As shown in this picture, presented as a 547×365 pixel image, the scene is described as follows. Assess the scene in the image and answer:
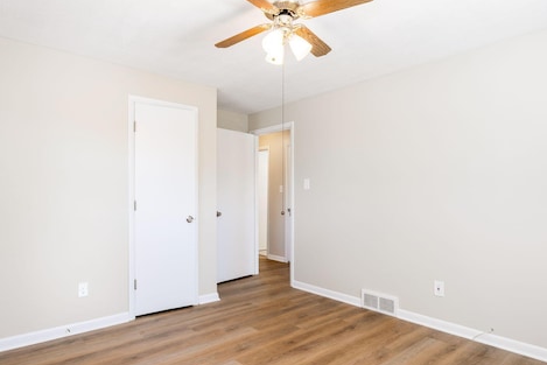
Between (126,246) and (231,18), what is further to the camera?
(126,246)

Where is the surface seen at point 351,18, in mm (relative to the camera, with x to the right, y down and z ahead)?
(522, -1104, 2301)

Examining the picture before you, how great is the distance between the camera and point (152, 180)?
3.30m

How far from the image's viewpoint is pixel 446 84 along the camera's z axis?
302 centimetres

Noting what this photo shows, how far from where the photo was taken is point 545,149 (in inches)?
99.0

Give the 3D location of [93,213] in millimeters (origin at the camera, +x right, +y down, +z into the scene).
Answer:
(-1623, 286, 2943)

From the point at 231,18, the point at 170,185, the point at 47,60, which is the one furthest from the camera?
the point at 170,185

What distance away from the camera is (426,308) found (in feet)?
10.1

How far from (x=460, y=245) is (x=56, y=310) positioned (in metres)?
3.47

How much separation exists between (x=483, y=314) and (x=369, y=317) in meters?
0.96

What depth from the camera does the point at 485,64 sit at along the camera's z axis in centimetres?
279

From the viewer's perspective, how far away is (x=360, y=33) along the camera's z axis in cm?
253

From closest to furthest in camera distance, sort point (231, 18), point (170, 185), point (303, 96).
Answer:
point (231, 18)
point (170, 185)
point (303, 96)

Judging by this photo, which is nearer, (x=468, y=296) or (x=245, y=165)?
(x=468, y=296)

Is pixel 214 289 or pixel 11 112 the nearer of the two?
pixel 11 112

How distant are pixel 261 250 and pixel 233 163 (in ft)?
8.31

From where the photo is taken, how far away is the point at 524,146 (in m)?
2.60

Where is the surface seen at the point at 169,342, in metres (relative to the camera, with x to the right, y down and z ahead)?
(-0.85, 1.31, 2.66)

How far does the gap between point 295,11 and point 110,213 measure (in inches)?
92.5

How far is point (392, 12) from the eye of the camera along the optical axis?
225 cm

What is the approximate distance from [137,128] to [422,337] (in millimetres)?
3189

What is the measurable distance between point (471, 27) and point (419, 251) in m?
1.88

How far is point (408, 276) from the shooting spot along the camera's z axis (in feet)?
10.6
